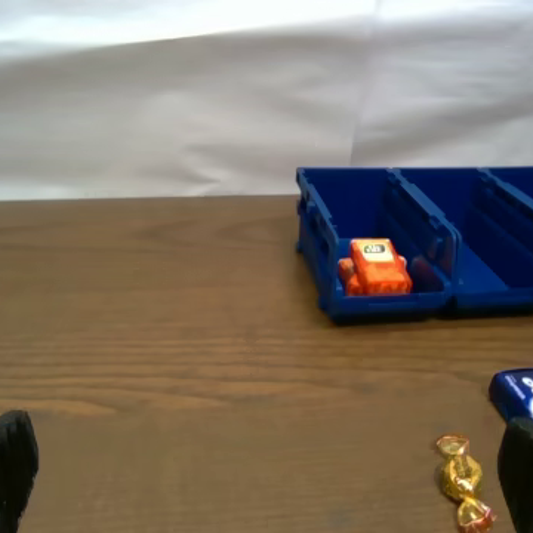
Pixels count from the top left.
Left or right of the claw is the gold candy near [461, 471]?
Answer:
Right.
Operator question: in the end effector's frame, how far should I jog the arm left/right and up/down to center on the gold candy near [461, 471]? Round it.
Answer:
Right 4 in / down 6 in.
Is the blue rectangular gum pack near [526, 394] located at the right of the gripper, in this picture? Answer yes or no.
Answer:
Yes.
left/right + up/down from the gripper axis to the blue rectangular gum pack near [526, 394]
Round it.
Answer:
Right 6 in / down 5 in.
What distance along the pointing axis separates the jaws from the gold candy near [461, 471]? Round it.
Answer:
5 in.
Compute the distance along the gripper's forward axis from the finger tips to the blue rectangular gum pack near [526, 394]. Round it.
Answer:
7 in.
